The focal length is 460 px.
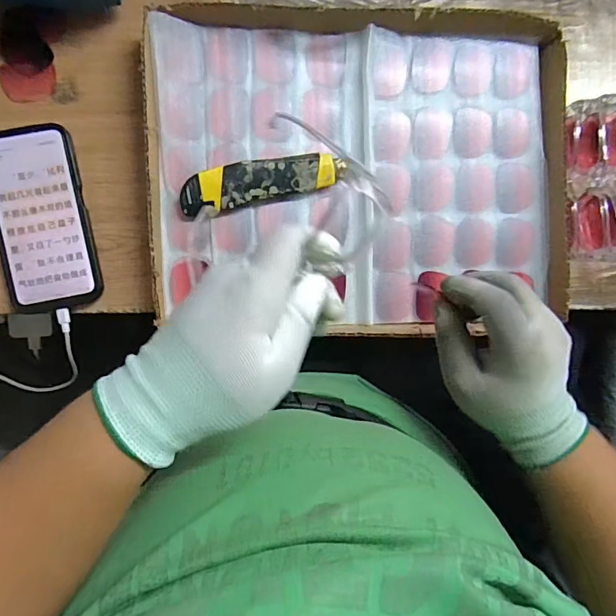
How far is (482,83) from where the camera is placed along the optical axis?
1.464ft

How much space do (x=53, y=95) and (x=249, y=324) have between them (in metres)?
0.350

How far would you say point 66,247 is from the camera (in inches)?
16.16

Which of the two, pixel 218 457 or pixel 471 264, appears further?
pixel 471 264

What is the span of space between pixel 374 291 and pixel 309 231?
220mm

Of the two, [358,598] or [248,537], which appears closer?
[358,598]

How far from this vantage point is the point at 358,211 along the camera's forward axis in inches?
17.37

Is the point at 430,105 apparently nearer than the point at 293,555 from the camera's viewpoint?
No

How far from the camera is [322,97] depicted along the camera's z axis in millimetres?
430

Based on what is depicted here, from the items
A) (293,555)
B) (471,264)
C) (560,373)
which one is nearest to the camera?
(293,555)

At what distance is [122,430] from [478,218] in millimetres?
377

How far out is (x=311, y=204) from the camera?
43.5 cm

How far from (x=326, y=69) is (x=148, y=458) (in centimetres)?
37.5

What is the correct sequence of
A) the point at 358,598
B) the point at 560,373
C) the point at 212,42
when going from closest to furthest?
the point at 358,598, the point at 560,373, the point at 212,42

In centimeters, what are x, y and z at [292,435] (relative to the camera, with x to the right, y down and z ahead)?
(-1.0, 8.1, 29.8)

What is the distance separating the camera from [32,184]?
1.320 ft

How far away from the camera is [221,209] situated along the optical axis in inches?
16.14

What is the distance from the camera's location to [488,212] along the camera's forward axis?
457mm

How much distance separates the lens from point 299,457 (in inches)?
11.13

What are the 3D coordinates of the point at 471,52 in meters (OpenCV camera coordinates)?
(0.159, -0.249, 0.442)

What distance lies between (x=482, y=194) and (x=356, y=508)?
0.333 meters

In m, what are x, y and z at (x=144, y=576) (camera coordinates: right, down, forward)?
(-0.085, 0.139, 0.240)

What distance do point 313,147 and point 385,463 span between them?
291 millimetres
